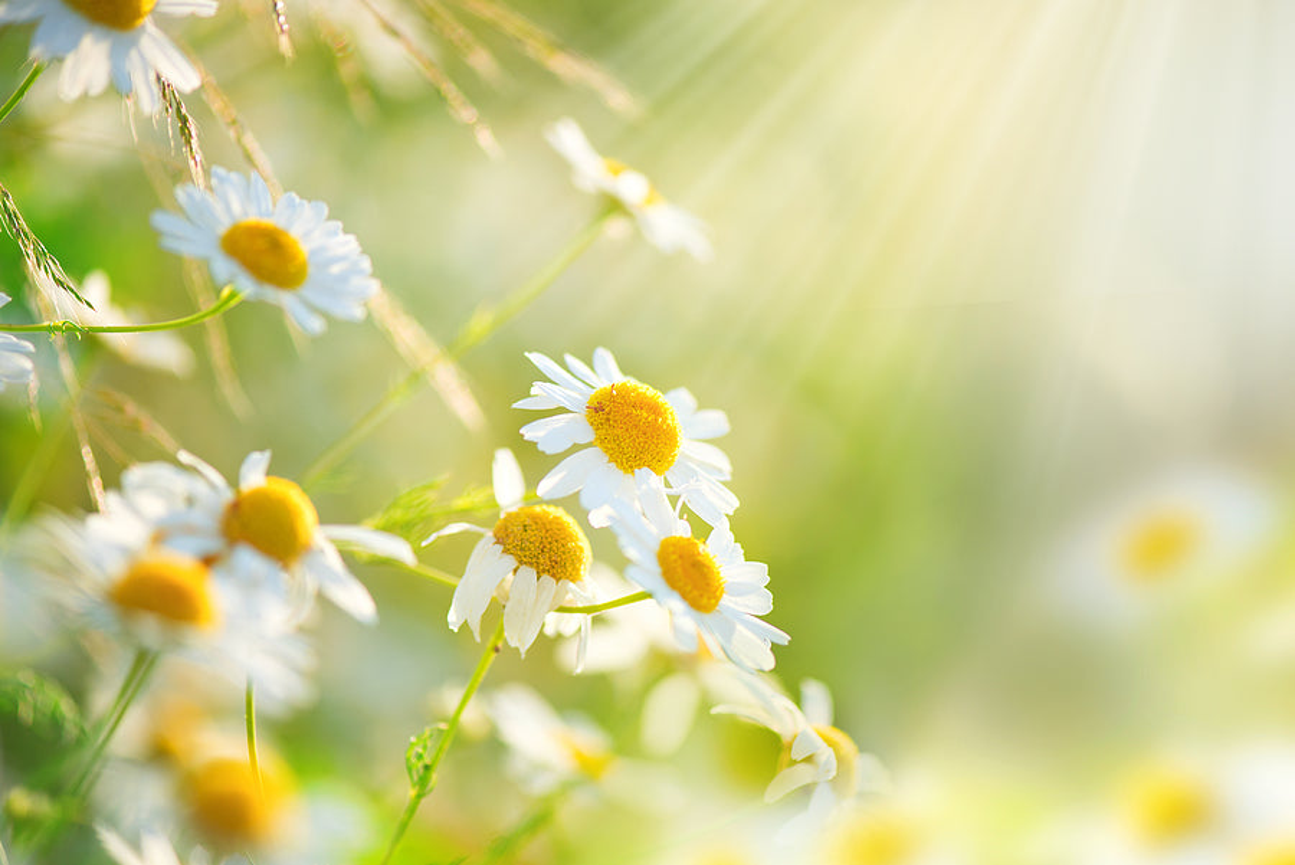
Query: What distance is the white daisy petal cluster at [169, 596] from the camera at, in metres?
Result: 0.132
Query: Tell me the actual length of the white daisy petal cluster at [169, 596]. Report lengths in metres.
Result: 0.028
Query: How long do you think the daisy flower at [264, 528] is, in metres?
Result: 0.026
